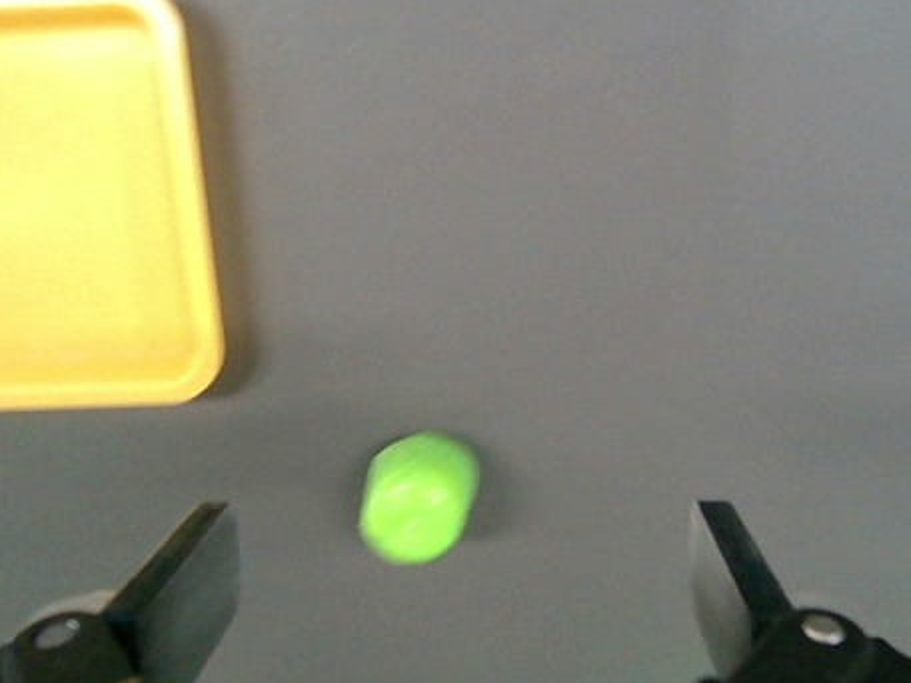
(1) Would the apple at <418, 496> go between two walls 20 cm apart?
Solution: yes
(2) Between the tray at <198, 354> and the apple at <418, 496>, what's the distance?
Solution: 16.9 cm
